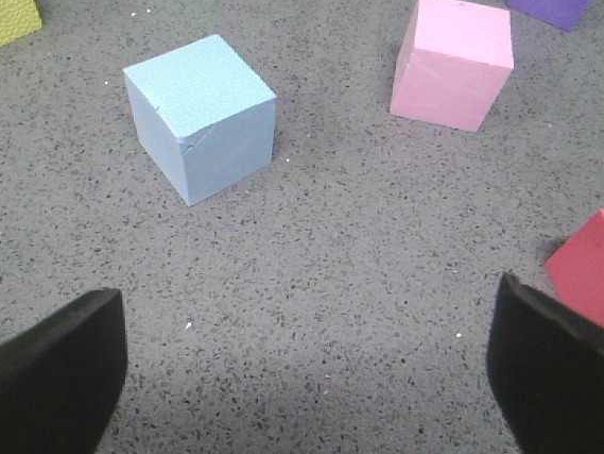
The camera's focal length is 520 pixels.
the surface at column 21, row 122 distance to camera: 326 mm
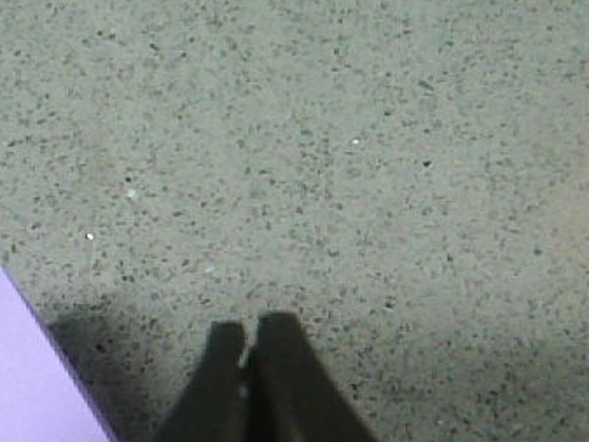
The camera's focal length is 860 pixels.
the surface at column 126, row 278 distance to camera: 294 mm
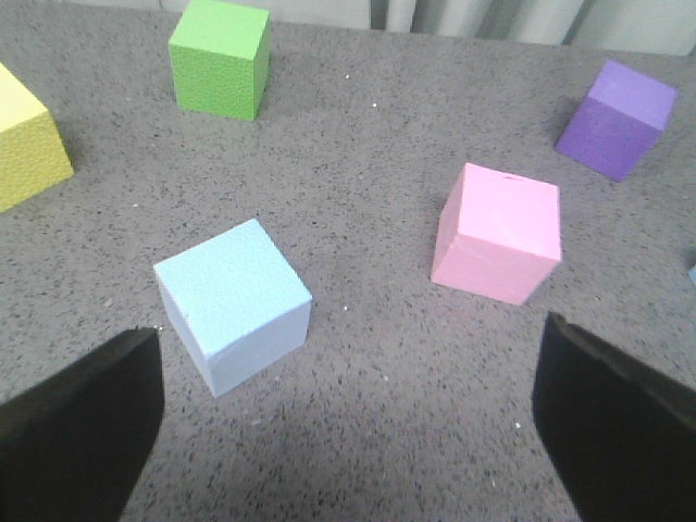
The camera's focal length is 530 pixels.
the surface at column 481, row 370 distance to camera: 331 mm
